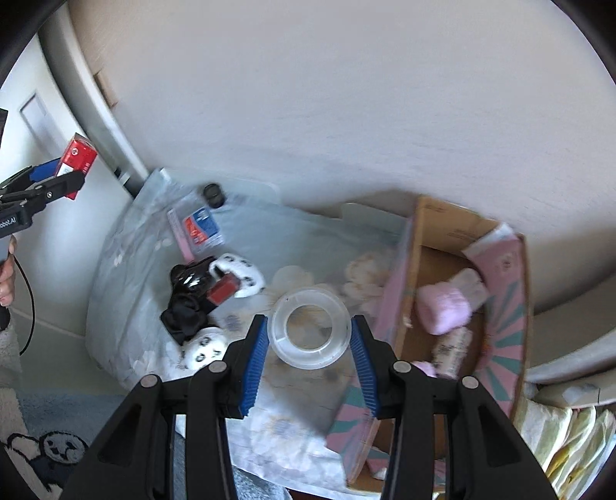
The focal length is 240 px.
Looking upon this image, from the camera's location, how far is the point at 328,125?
0.748 feet

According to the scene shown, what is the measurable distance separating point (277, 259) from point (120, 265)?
30.2cm

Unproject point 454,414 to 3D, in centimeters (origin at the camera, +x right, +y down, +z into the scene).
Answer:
(4.9, 5.2, 5.5)

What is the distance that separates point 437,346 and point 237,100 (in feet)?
1.256

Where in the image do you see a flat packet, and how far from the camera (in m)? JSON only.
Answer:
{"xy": [196, 231], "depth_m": 0.333}

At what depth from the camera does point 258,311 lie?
298 mm

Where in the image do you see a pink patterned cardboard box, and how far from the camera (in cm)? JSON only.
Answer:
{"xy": [504, 315], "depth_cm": 21.2}

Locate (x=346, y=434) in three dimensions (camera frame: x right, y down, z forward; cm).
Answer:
(4.0, 17.7, 18.9)

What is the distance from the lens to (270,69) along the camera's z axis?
0.182 metres

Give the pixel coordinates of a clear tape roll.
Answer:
[311,331]

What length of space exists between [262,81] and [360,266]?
0.261 meters

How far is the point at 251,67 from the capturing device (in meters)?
0.185

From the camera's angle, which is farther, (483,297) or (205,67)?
(483,297)

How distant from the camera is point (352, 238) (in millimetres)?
334

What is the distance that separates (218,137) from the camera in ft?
0.926

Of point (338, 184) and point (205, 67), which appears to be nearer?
point (205, 67)

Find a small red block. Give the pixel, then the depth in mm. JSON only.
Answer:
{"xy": [223, 290], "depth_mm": 273}

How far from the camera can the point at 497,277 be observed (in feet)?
0.804

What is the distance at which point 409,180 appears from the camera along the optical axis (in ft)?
0.815

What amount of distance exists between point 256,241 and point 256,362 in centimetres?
27.1
